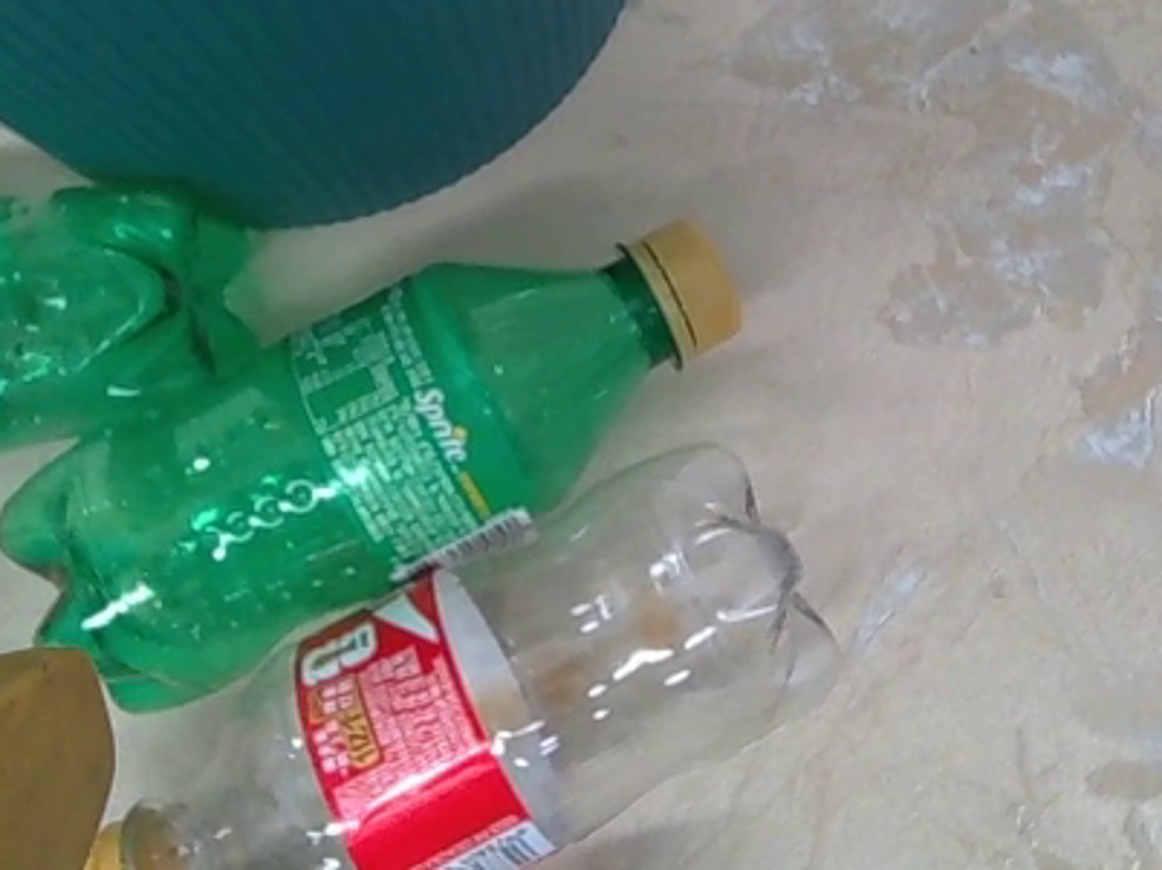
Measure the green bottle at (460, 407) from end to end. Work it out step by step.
Actual span ≈ 15.6 cm
Opposite edges: (47, 616), (723, 275)
Span in the image = √((723 - 47)² + (616 - 275)²) = 757 px
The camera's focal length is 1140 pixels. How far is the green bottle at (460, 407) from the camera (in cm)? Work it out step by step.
Distance from the camera = focal length · actual span / span in the image = 1140 · 15.6 / 757 = 23.5 cm
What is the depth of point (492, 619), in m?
0.220
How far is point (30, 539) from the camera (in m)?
0.229
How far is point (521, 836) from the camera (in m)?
0.211
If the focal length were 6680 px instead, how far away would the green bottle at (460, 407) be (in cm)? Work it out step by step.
Distance from the camera = focal length · actual span / span in the image = 6680 · 15.6 / 757 = 137.7 cm
